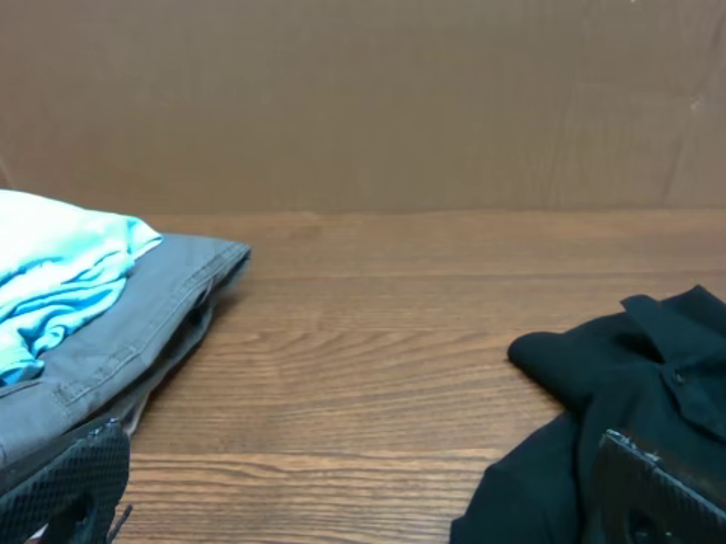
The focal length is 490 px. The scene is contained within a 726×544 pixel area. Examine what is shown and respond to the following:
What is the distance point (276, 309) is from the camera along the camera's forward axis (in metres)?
0.437

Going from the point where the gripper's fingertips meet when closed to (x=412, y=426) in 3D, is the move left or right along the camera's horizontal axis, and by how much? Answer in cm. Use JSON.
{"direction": "right", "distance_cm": 3.2}

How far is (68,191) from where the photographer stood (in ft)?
2.009

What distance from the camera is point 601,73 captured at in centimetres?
52.8

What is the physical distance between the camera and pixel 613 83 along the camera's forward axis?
0.534 metres

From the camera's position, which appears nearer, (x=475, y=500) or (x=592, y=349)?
(x=475, y=500)

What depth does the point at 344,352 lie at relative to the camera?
38.3 centimetres

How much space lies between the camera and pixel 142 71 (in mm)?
534

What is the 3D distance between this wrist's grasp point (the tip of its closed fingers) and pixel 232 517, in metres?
0.208

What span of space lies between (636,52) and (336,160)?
1.129ft

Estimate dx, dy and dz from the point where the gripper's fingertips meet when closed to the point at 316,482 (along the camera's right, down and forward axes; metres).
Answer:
(-0.026, 0.088, 0.187)

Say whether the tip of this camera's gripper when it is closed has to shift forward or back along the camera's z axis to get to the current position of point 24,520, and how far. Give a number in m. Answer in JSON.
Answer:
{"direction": "back", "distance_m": 0.028}

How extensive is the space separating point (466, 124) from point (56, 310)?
0.443 m

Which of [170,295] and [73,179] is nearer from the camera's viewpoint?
[170,295]

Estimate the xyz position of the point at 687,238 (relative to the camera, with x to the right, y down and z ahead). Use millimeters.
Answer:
(361, -38, 540)

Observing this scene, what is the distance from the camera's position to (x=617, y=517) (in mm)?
87

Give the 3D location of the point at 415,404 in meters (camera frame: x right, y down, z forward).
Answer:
(0.036, 0.090, 0.334)

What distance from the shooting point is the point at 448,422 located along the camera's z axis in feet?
1.048

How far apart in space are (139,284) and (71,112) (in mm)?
330

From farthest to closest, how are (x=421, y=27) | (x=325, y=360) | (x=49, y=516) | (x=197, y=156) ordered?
(x=197, y=156) > (x=421, y=27) > (x=325, y=360) > (x=49, y=516)

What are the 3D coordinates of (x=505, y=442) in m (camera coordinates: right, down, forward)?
(0.089, 0.106, 0.304)

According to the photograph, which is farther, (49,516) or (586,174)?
(586,174)

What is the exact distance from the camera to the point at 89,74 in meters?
0.537

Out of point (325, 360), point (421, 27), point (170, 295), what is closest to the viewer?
point (170, 295)

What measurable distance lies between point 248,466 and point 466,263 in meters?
0.297

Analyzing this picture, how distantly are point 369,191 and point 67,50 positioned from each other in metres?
0.363

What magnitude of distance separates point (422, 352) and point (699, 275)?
29.9 cm
